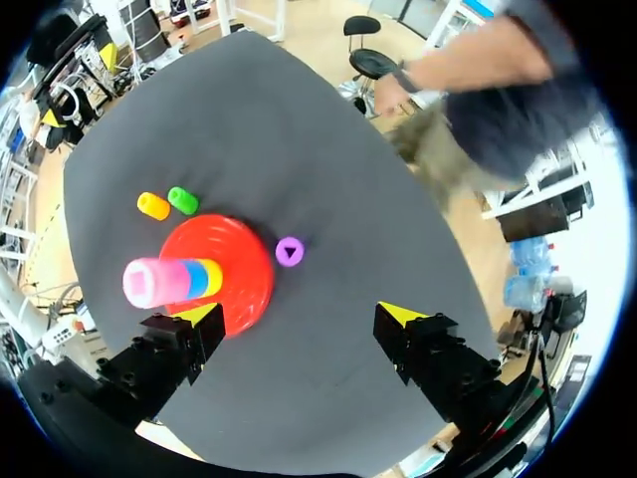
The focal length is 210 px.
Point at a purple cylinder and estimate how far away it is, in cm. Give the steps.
Location: (290, 252)
Endpoints: (290, 237), (290, 267)
Apparent size = 267 - 237 = 30 px
Real size: about 3.4 cm
Depth = focal length * real size / apparent size = 210 * 3.4 / 30 = 23.8 cm
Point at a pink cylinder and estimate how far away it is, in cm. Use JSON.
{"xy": [154, 282], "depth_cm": 11.5}
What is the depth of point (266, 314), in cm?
27.4
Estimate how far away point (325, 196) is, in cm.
30.8
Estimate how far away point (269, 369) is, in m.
0.26
